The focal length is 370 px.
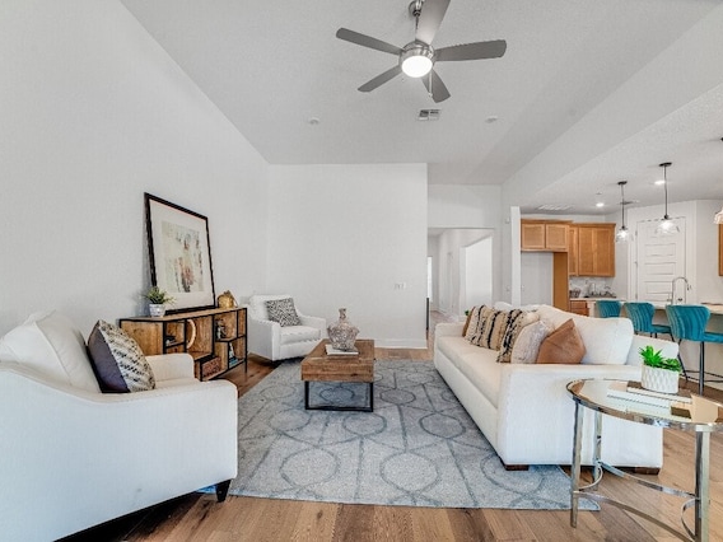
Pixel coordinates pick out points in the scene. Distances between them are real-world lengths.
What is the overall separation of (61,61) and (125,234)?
1.15 meters

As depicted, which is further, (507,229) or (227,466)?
(507,229)

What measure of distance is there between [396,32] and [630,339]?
273 cm

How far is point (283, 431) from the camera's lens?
2.71 metres

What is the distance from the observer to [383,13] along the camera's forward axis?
8.73 feet

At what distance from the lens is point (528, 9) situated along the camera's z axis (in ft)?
8.60

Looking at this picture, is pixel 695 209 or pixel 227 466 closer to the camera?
pixel 227 466

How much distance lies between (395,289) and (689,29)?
436cm

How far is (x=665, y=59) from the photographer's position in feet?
9.85

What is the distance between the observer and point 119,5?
263cm

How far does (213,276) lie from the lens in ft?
13.8

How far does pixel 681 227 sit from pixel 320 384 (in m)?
6.88

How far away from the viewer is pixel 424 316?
615 centimetres

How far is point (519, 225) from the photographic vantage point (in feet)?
22.5

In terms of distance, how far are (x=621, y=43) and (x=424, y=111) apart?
6.04 ft

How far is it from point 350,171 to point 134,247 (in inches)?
156

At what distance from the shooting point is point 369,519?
1.77 m

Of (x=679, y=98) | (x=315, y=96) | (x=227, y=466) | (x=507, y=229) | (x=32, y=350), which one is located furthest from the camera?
(x=507, y=229)

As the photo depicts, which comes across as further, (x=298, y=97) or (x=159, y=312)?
(x=298, y=97)

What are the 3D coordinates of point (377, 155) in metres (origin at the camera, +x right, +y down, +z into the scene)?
(0.24, -1.79, 5.77)

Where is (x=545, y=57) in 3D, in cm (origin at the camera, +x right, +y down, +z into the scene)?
(154, -179, 316)

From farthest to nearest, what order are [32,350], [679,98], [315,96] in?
[315,96]
[679,98]
[32,350]

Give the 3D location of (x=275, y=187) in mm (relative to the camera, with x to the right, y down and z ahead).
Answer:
(-1465, -1414, 6246)
